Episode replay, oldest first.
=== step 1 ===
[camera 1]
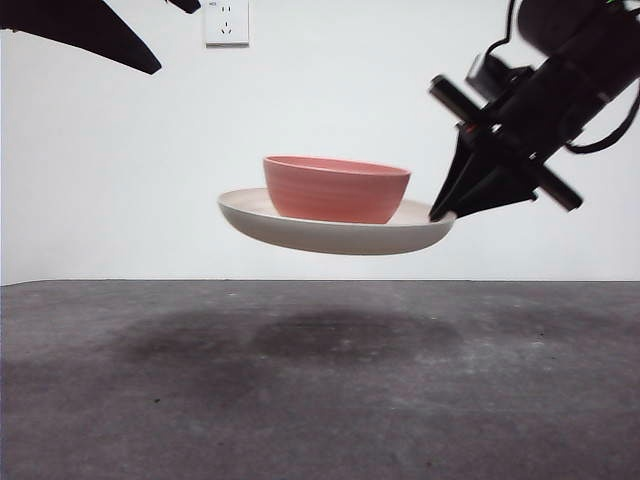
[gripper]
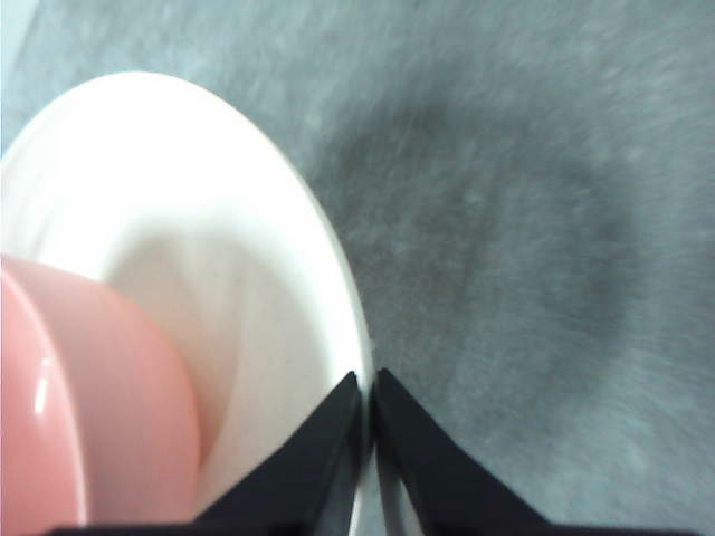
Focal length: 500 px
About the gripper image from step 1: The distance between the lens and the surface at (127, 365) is 5.4 inches.
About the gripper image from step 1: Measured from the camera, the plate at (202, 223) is 7.1 inches away.
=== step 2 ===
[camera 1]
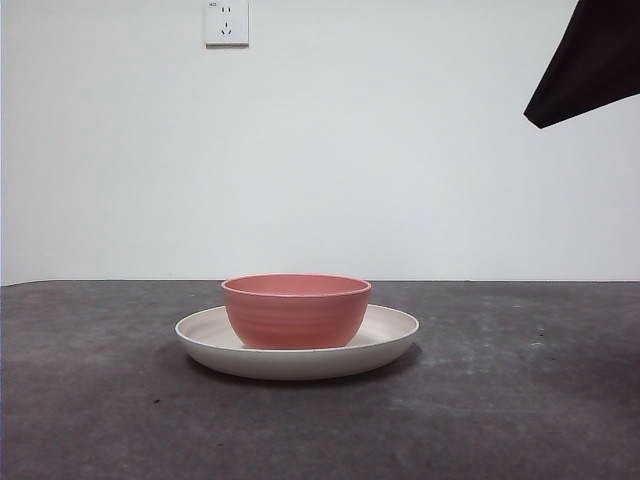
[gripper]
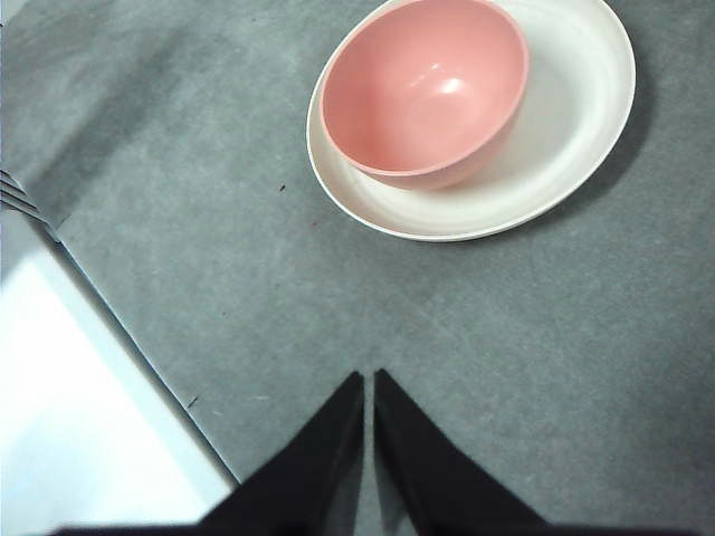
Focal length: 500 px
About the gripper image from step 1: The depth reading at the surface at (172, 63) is 16.8 inches.
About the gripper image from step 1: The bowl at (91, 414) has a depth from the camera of 4.7 inches.
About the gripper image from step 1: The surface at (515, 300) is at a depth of 8.7 inches.
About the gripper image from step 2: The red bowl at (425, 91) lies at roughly 13.4 inches from the camera.
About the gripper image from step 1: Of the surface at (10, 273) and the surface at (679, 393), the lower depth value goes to the surface at (10, 273).
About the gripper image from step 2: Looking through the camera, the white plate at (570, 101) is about 12.1 inches away.
